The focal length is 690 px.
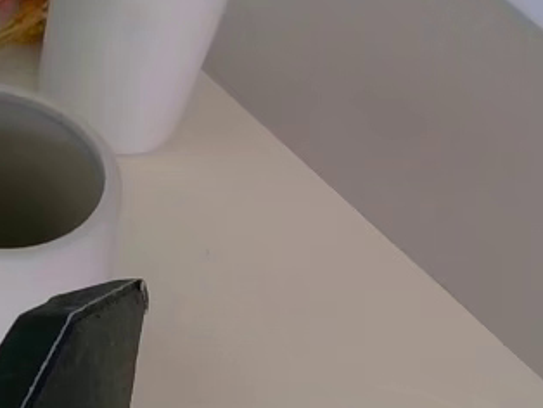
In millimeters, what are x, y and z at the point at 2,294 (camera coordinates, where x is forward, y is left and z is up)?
(172, 67, -23)

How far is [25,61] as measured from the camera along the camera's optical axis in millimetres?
398

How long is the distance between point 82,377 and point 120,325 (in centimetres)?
1.8

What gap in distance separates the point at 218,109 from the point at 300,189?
0.075 metres

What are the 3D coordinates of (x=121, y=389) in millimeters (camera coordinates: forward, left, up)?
(93, 20, -25)

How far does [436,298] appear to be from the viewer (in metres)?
0.422

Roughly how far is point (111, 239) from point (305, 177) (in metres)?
0.261

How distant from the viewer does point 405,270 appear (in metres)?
0.428

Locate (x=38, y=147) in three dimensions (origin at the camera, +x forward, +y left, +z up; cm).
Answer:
(19.8, 6.6, 1.6)

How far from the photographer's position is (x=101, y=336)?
0.084m

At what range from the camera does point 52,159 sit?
19.9 centimetres

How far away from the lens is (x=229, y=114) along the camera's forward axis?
0.452 m

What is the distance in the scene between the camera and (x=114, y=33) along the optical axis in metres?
0.320

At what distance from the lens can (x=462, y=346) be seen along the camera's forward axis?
1.323 feet

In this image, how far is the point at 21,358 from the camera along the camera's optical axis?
0.071 meters

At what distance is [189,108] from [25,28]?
10.5 centimetres
